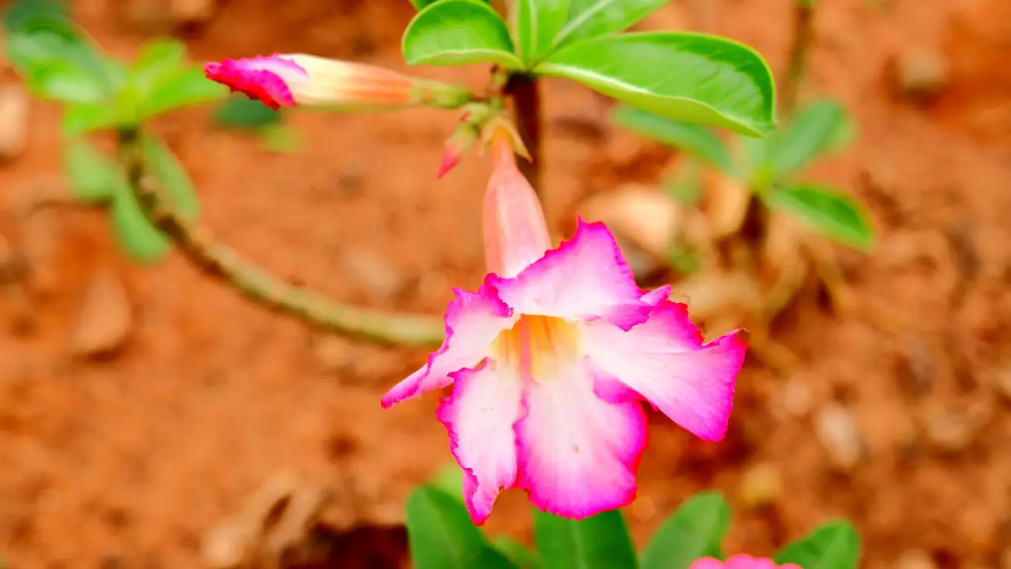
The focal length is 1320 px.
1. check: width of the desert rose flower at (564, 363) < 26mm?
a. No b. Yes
a
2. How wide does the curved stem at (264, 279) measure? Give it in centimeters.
0.7cm
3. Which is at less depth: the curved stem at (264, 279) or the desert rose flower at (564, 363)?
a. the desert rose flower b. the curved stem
a
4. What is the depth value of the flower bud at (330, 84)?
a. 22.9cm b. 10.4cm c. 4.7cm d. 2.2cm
a
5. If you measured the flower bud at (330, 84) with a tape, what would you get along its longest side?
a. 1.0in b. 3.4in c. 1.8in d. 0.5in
c
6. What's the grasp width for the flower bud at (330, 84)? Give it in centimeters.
0.8cm
